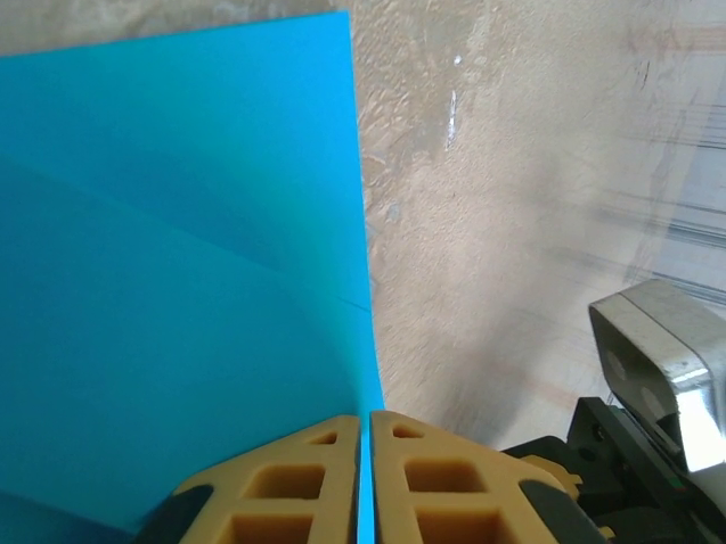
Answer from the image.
Can you tell how far the surface at column 543, row 481 is from the camera, in millimeters?
64 mm
What distance separates the surface at column 511, row 150 from the camera, in millimeters?
125 mm
Measure the straight-line distance from the surface at column 238, row 421 to the surface at column 376, row 120. Answer in millimeters.
56 mm
How distant is the surface at column 524, row 315 from the surface at column 410, row 387, in millimeters?
84 mm
Is the surface at column 410, row 387 nearer to the camera than the surface at column 524, row 315, or the other way round?
The surface at column 410, row 387
Now find how far the surface at column 86, row 427 is from the surface at column 511, row 150. Answer in millimeters.
117 mm
Tell me the distance from the viewpoint to the surface at column 86, row 427. Answer in millimeters.
54 mm
What is the depth value of the surface at column 238, row 421, in millimeters?
72 mm
